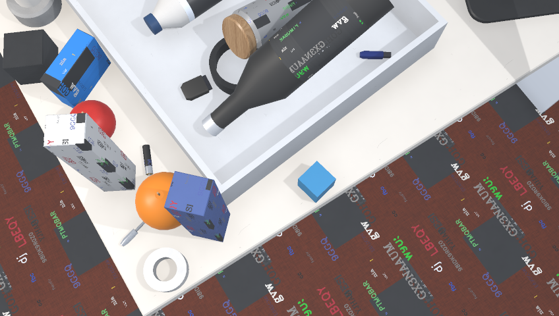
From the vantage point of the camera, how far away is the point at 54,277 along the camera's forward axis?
1.57 m

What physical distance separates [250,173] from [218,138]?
107 millimetres

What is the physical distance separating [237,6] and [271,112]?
0.613 ft

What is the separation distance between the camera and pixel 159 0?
2.658ft

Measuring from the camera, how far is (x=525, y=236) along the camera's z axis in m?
1.60

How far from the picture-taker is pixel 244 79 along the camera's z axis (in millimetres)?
736

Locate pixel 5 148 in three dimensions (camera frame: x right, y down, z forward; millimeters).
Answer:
(-846, -30, 1687)

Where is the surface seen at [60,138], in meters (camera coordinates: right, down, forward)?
(-0.233, -0.021, 0.581)

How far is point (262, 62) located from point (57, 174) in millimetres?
1164

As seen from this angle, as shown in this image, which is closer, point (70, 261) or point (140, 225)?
point (140, 225)

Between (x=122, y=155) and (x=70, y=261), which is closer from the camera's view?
(x=122, y=155)

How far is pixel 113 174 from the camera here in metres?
0.70

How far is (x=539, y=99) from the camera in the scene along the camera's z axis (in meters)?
1.68

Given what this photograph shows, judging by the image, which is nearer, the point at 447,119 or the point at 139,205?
the point at 139,205

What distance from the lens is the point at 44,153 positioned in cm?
168.1

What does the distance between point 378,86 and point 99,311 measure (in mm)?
1127

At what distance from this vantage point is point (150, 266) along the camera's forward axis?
2.388 ft
